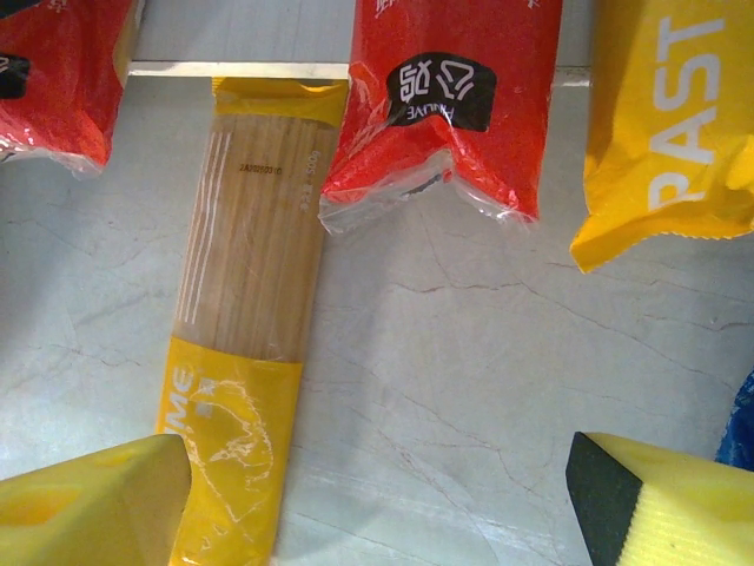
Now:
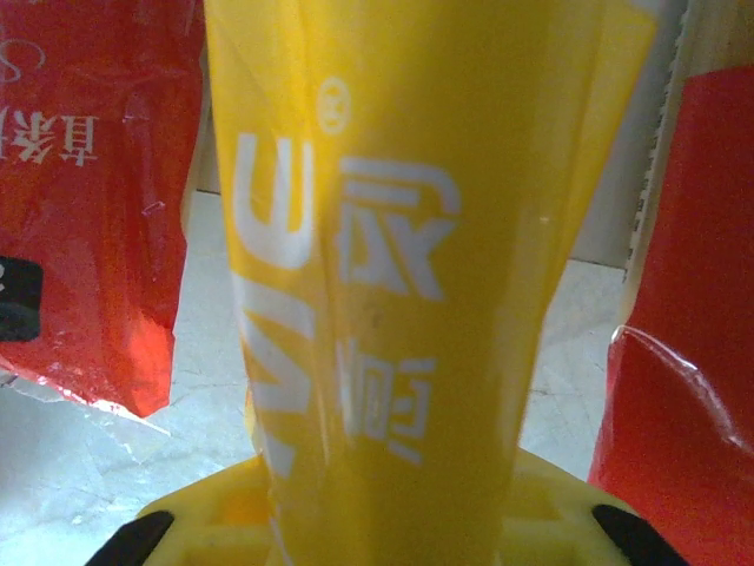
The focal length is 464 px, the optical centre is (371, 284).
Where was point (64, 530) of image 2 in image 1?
[39, 385]
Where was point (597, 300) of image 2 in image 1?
hidden
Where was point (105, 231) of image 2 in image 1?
[80, 19]
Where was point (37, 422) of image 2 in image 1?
[32, 291]
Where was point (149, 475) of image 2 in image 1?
[110, 322]
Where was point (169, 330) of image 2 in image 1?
[113, 91]
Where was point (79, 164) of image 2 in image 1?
out of view
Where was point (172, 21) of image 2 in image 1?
out of view
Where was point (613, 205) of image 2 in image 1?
hidden
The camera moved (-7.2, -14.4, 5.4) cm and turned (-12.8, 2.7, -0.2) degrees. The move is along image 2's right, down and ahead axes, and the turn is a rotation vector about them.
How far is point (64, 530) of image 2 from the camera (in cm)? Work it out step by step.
Same point in image 1: (39, 385)
Lens distortion: small
Without the rotation = (39, 385) rotated by (12.8, -2.7, 0.2) degrees = (13, 280)
Shift in y = 280 - 530 = -250 px
Pixels from centre = 280 - 284 = -4 px
Depth = (focal length · move down - pixels from centre · move ahead) / shift = (464 · (-14.4) - (-4) · 5.4) / (-250) = (-6681.6 - (-21.6)) / (-250) = -6660 / (-250) = 26.6 cm
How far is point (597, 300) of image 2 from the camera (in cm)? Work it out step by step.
Same point in image 1: hidden, so can't triangulate
Estimated depth ≈ 17.5 cm
